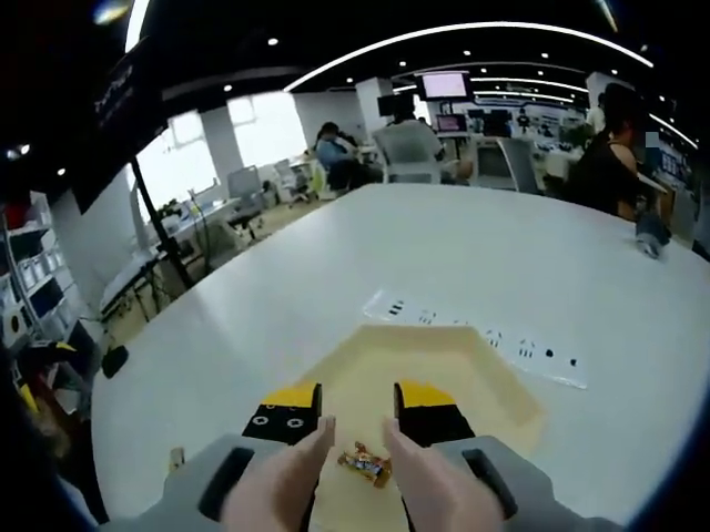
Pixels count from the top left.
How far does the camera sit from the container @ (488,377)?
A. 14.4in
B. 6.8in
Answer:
B
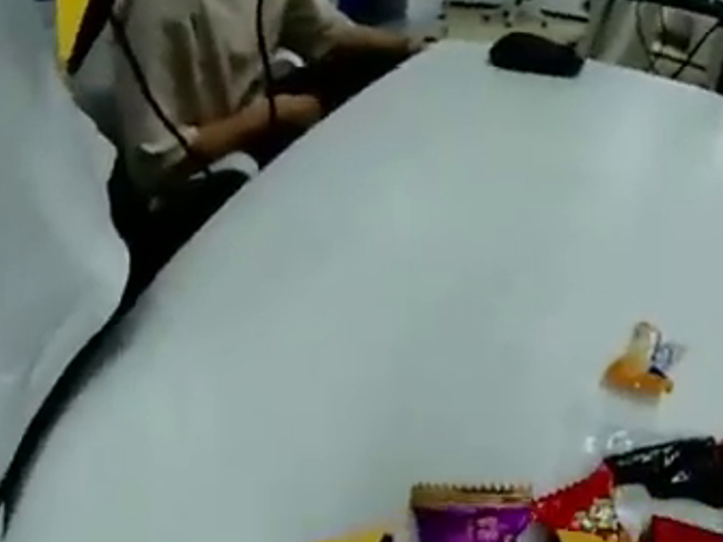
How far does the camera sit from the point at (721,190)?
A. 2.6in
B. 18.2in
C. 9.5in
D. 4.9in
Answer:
C
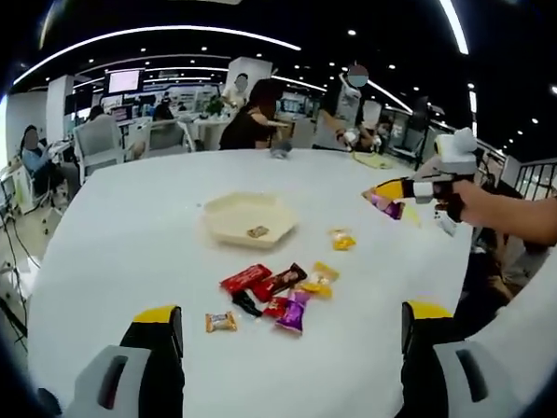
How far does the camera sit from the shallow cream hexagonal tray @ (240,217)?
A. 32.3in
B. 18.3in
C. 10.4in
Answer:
B
